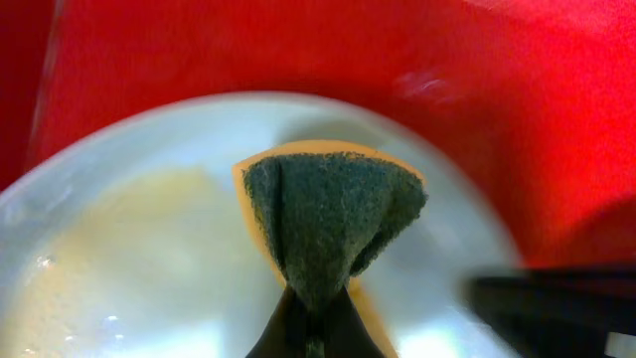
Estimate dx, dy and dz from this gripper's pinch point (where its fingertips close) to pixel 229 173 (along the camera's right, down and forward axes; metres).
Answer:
(-0.029, -0.036, 0.013)

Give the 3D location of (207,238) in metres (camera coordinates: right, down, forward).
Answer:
(-0.037, 0.019, 0.107)

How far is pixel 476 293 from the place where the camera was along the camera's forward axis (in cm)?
12.6

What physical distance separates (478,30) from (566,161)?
3.14 inches

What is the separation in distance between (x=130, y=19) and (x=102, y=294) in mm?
95

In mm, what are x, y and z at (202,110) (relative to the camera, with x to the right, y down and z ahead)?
(-38, -22, 105)

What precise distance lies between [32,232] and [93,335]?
0.037 metres

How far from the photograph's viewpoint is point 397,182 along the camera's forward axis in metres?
0.080

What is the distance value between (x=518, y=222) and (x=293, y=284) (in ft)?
0.413

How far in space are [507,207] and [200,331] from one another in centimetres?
13.9

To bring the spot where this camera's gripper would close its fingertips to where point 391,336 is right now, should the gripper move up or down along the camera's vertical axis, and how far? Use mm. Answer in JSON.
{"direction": "down", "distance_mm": 28}

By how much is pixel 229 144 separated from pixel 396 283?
0.083m

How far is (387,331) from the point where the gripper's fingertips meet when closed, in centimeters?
4.8

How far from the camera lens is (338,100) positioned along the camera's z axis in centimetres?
13.3

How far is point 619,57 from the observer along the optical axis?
0.569ft

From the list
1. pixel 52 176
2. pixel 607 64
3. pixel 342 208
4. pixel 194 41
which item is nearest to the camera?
pixel 342 208

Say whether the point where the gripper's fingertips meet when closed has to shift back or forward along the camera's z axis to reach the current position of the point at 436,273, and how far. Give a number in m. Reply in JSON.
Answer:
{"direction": "forward", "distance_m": 0.032}

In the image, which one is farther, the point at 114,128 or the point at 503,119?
the point at 503,119

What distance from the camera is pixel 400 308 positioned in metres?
0.127

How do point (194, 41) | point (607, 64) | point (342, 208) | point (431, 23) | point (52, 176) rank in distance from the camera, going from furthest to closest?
point (607, 64) > point (431, 23) > point (194, 41) > point (52, 176) > point (342, 208)

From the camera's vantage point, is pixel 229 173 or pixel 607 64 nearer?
pixel 229 173

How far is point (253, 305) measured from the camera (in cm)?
10.7

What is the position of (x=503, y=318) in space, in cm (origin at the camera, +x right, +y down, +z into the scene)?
(6.9, 5.2, 11.9)

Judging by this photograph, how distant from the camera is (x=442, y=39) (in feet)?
0.493

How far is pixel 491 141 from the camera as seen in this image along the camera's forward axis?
0.151m

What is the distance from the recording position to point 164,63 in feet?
0.383

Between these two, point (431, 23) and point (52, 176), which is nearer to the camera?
point (52, 176)
